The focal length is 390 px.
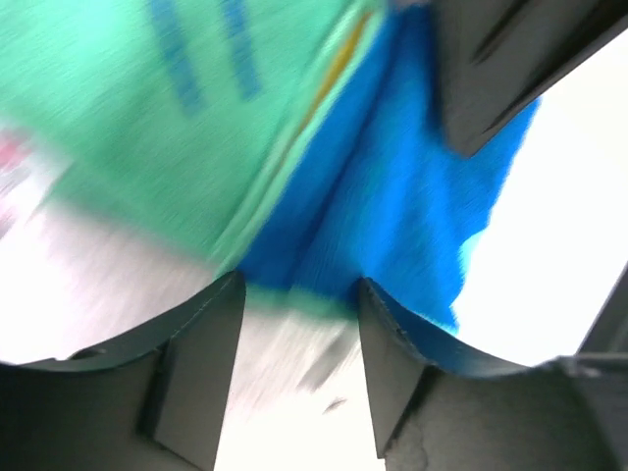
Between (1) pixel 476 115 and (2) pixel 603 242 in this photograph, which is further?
(2) pixel 603 242

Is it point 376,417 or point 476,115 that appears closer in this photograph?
point 376,417

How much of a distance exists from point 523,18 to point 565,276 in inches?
7.74

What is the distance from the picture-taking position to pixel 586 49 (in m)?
0.115

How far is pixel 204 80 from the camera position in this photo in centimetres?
13.4

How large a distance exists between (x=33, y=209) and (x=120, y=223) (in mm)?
26

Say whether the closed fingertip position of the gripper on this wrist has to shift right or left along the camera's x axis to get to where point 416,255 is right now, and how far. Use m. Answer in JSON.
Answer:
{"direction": "right", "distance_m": 0.050}

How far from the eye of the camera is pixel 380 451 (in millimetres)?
105

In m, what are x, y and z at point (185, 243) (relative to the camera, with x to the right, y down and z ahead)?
(-0.047, 0.001, 0.145)

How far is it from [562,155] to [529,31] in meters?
0.134

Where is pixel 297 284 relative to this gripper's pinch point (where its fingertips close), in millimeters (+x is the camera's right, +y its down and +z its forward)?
(-1, 2, 15)

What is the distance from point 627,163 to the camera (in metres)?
0.253

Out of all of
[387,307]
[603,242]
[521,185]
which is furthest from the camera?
[603,242]

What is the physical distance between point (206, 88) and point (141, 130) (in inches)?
1.04

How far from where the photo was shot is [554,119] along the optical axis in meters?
0.215

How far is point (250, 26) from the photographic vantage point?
0.135 metres

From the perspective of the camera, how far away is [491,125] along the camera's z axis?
0.140m

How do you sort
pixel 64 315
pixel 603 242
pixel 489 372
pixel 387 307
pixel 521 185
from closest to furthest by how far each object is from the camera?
pixel 489 372 < pixel 387 307 < pixel 64 315 < pixel 521 185 < pixel 603 242

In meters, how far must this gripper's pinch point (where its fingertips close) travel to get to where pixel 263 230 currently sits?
0.026

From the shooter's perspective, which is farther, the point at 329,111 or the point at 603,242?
the point at 603,242

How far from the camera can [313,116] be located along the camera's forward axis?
0.147 m

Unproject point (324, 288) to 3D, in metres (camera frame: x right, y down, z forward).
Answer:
(0.005, 0.021, 0.164)

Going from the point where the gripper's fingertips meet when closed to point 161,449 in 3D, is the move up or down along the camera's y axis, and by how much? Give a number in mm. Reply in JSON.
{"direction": "down", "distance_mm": 25}

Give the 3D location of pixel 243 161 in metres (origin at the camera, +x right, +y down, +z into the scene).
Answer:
(-0.026, -0.029, 0.145)

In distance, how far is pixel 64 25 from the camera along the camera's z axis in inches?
4.50

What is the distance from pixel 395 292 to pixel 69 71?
0.143 metres
